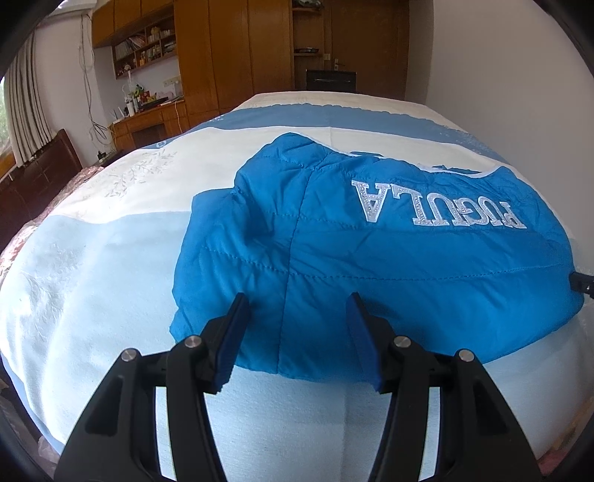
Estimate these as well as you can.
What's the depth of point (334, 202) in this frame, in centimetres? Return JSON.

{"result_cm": 17.9}

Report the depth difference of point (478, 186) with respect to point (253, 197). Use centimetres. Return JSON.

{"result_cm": 3.3}

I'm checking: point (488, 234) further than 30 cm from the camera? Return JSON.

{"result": false}

